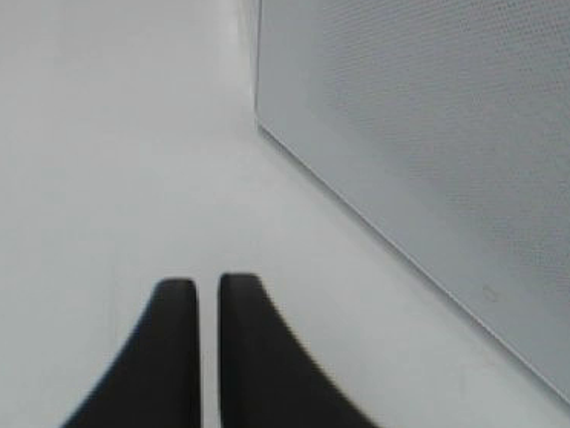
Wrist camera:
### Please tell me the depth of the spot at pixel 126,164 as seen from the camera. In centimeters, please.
47.3 cm.

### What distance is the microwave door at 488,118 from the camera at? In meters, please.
0.321 m.

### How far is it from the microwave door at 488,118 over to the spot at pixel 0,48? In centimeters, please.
37.3 cm.

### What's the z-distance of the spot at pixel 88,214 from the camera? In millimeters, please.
448 mm.

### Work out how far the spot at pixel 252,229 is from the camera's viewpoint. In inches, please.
17.6 in.

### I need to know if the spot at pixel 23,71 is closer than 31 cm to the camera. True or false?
False.

